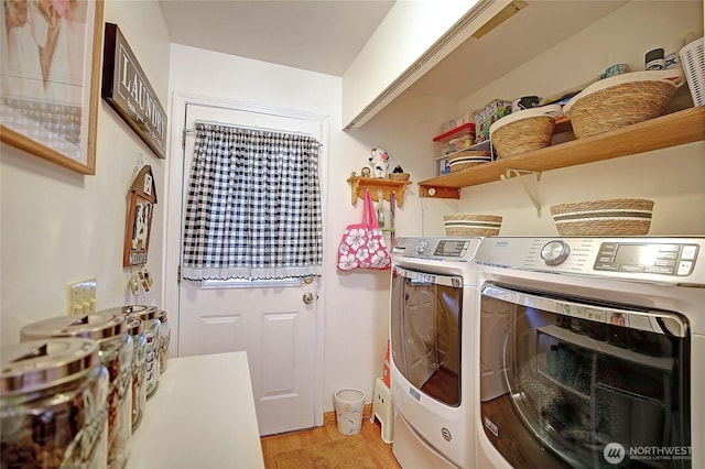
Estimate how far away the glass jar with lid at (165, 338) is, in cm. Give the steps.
Edges: (163, 310), (165, 370)
Real size: about 20.2 cm
Apparent size = sqrt((165 - 163)^2 + (370 - 310)^2) = 60 px
Focal length: about 320 px
Depth = focal length * real size / apparent size = 320 * 20.2 / 60 = 107.7 cm
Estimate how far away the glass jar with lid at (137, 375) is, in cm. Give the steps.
Edges: (134, 318), (138, 426)
Real size: about 24.6 cm
Apparent size = sqrt((138 - 134)^2 + (426 - 318)^2) = 108 px
Depth = focal length * real size / apparent size = 320 * 24.6 / 108 = 72.9 cm
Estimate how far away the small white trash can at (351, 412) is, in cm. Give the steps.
Edges: (349, 388), (349, 435)
Real size: about 30.3 cm
Apparent size = 435 - 388 = 47 px
Depth = focal length * real size / apparent size = 320 * 30.3 / 47 = 206.3 cm
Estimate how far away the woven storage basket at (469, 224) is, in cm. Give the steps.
Edges: (444, 225), (501, 225)
Real size: about 29.0 cm
Apparent size = 501 - 444 = 57 px
Depth = focal length * real size / apparent size = 320 * 29.0 / 57 = 162.8 cm
